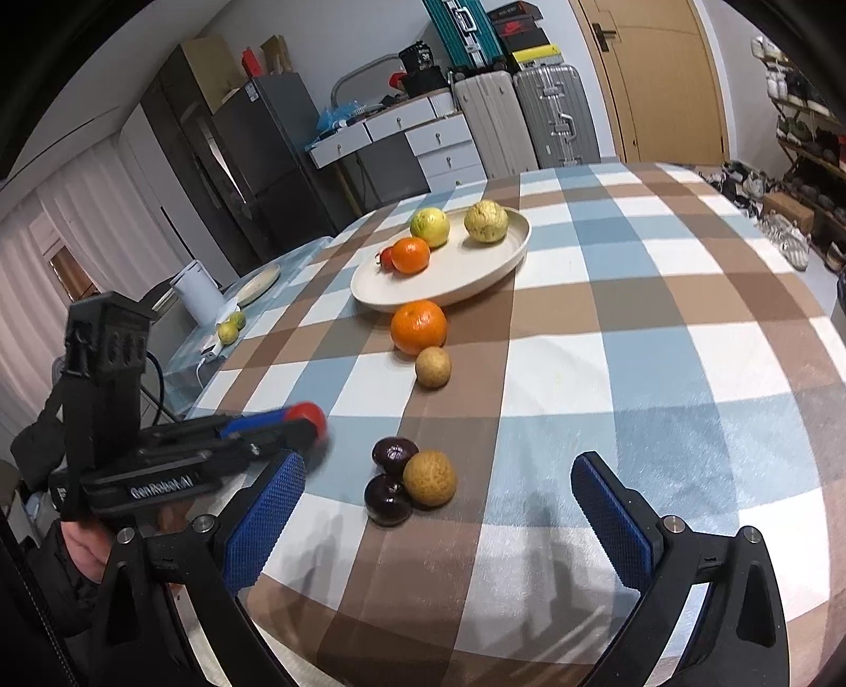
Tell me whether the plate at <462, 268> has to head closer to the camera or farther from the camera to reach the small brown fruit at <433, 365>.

closer

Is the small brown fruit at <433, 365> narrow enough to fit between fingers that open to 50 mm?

yes

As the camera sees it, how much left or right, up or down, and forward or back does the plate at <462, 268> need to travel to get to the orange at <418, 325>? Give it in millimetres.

left 38 mm, down 69 mm and back 87 mm

